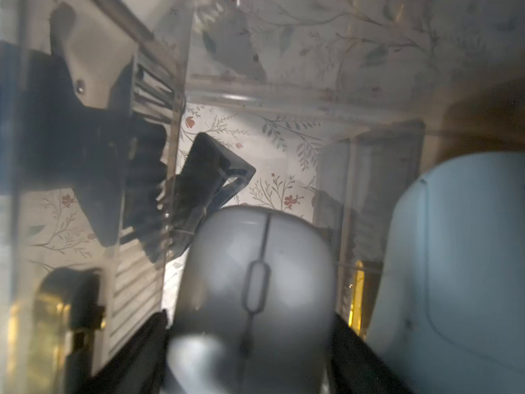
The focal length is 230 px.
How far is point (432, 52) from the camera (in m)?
0.235
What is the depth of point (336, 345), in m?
0.087
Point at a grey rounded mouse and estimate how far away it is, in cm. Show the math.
Location: (217, 363)
Edges: (177, 299), (332, 323)
Size in the image = √((332 - 177)² + (323 - 299)²) = 157 px
Physical size ≈ 5.6 cm
Distance = focal length · physical size / size in the image = 230 · 5.6 / 157 = 8.2 cm
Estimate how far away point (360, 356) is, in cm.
7.2
